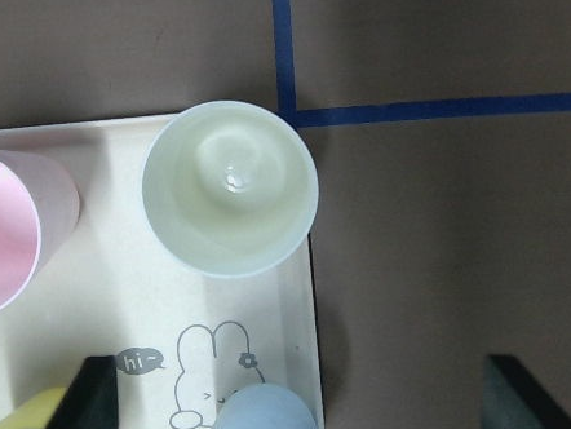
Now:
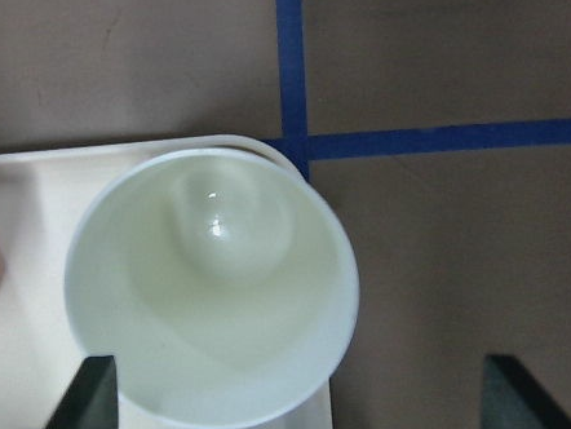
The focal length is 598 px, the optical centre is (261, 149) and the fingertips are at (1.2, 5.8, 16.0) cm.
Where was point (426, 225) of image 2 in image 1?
[383, 175]
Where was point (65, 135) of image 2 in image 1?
[126, 109]
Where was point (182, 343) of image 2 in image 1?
[208, 240]
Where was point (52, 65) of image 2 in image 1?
[118, 60]
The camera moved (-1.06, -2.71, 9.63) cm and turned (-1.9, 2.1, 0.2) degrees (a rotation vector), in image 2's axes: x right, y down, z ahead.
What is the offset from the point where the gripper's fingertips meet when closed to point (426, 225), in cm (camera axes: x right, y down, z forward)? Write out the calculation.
Match in image 1: (383, 175)
Lens distortion: small
With the camera's turn undone = (383, 175) rotated by (1.9, -2.1, -0.2) degrees = (360, 155)
Disparity in y = 155 - 225 = -70 px
Pixels from centre = 155 - 149 = 6 px
Depth = (focal length * move down - pixels from centre * move ahead) / disparity = (598 * (-2.71) - 6 * 9.63) / (-70) = (-1620.58 - 57.78) / (-70) = -1678.36 / (-70) = 24.0 cm
Right of the camera = (x - centre x) * depth / focal length = (426 - 261) * 24.0 / 598 = 6.6 cm
Down from the camera = (y - centre y) * depth / focal length = (225 - 149) * 24.0 / 598 = 3.1 cm
From the fingertips = (right, down, depth) - fingertips = (6.6, 3.1, 24.0) - (1.2, 5.8, 16.0) = (5.4, -2.7, 8.0) cm
Is that point where the fingertips would close? no
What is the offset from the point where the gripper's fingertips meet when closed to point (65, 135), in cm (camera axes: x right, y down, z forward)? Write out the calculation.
Match in image 1: (126, 109)
Lens distortion: small
With the camera's turn undone = (126, 109) rotated by (1.9, -2.1, -0.2) degrees = (102, 89)
Disparity in y = 89 - 135 = -46 px
Pixels from centre = 89 - 149 = -60 px
Depth = (focal length * move down - pixels from centre * move ahead) / disparity = (598 * (-2.71) - (-60) * 9.63) / (-46) = (-1620.58 - (-577.8)) / (-46) = -1042.78 / (-46) = 22.7 cm
Right of the camera = (x - centre x) * depth / focal length = (65 - 261) * 22.7 / 598 = -7.4 cm
Down from the camera = (y - centre y) * depth / focal length = (135 - 149) * 22.7 / 598 = -0.5 cm
From the fingertips = (right, down, depth) - fingertips = (-7.4, -0.5, 22.7) - (1.2, 5.8, 16.0) = (-8.6, -6.3, 6.7) cm
Is that point where the fingertips would close? no
